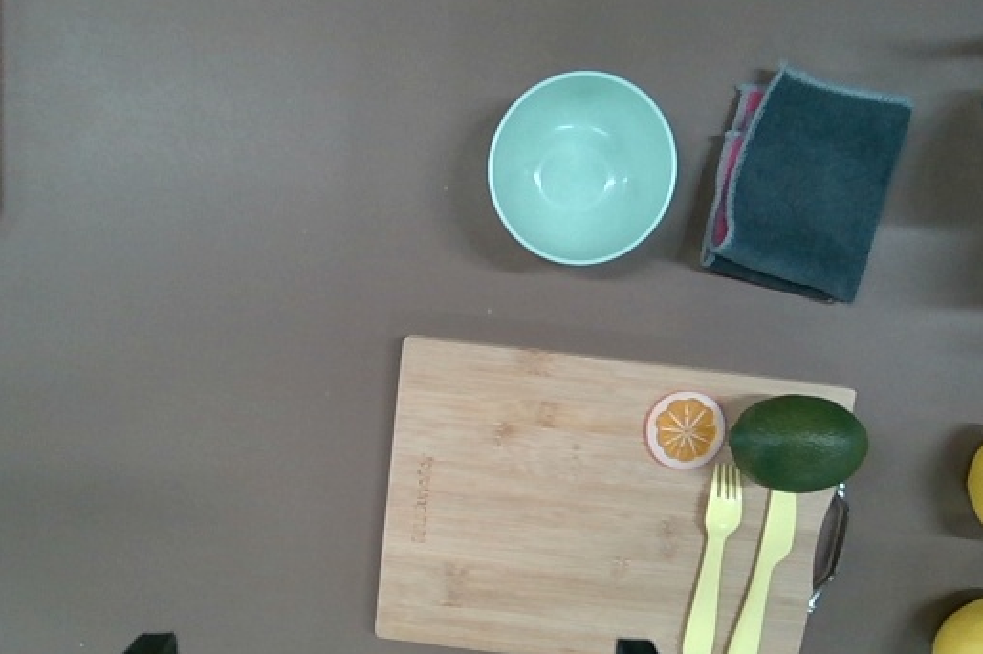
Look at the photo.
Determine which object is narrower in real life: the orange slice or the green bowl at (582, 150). orange slice
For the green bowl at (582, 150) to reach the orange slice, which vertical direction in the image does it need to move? down
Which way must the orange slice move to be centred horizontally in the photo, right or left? left
